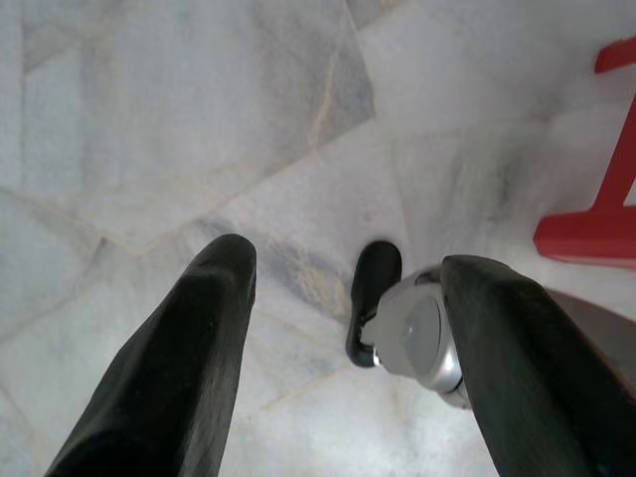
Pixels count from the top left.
* **viewer distance to the point at x=374, y=37:** 623 mm
* **viewer distance to the point at x=211, y=144:** 637 mm
* **viewer distance to the point at x=232, y=134:** 635 mm
* **viewer distance to the point at x=399, y=167:** 630 mm
* **viewer distance to the point at x=315, y=313:** 643 mm
* **viewer distance to the point at x=462, y=423:** 650 mm
* **lens-to-point at x=325, y=451 distance:** 656 mm
